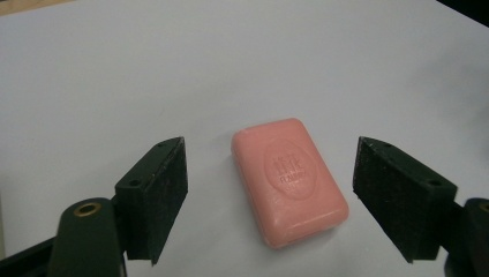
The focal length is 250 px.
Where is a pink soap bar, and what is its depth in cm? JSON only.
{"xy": [298, 201], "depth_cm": 14.4}
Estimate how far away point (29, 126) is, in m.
0.186
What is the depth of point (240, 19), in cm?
28.8
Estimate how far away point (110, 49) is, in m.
0.239
